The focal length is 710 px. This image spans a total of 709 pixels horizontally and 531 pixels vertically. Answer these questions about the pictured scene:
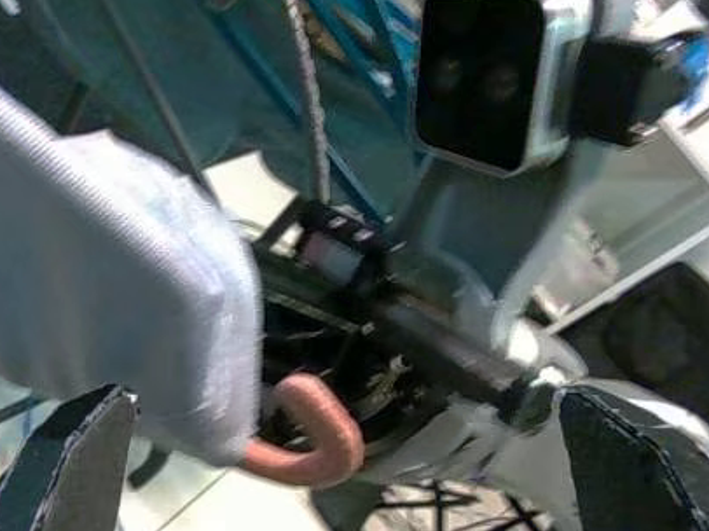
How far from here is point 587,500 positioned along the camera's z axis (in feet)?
0.338

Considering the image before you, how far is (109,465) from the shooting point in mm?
90

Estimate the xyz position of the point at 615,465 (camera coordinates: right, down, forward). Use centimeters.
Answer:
(3.4, 2.7, 9.5)

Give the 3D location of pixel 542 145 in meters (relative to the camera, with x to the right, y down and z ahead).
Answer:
(0.045, -0.028, 0.178)

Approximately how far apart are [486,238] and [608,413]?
99 mm

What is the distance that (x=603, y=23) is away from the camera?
0.573 ft

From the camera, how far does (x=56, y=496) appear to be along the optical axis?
0.229ft

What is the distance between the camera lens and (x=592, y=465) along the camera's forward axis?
0.333 ft

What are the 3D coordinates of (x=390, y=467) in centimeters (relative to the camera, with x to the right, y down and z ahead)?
(1.1, 6.5, 22.2)

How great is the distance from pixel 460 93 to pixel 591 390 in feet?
0.314

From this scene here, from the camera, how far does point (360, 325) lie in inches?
7.70

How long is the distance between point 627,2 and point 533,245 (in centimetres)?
6.1

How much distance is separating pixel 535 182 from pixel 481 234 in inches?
0.75

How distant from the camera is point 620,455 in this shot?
0.094 m

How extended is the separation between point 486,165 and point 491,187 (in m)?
0.012

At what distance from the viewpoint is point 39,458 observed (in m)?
0.074

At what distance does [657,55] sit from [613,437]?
0.322 feet

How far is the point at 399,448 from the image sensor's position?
0.214 m
